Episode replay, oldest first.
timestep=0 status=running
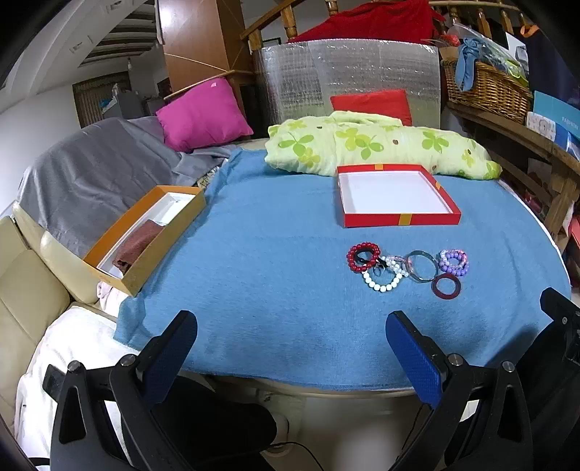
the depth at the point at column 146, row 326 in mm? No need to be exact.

Around 350 millimeters.

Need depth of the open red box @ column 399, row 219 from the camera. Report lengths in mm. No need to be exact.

Around 399 millimeters.

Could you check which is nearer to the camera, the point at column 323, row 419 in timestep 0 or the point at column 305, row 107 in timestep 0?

The point at column 323, row 419 in timestep 0.

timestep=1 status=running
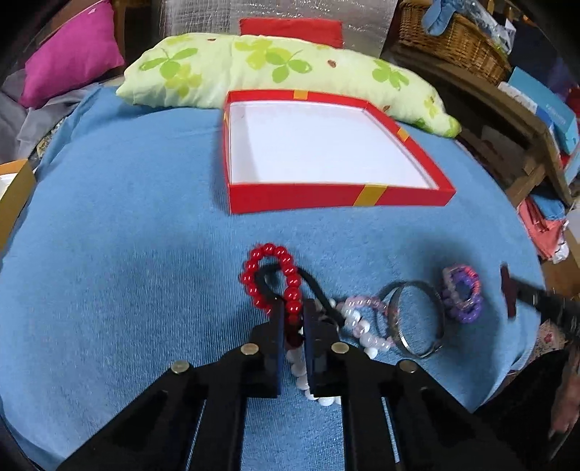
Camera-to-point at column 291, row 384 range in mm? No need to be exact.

Around 118 millimeters.

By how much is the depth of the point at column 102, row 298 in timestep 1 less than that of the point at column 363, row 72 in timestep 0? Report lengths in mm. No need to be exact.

726 millimeters.

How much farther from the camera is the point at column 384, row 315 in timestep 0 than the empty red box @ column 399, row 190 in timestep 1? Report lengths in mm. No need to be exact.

91 millimeters.

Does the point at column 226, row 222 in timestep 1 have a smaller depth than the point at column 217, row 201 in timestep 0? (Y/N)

Y.

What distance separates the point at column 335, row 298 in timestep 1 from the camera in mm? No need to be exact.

Around 152 millimeters.

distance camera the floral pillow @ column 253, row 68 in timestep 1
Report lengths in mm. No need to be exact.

Around 299 millimeters.

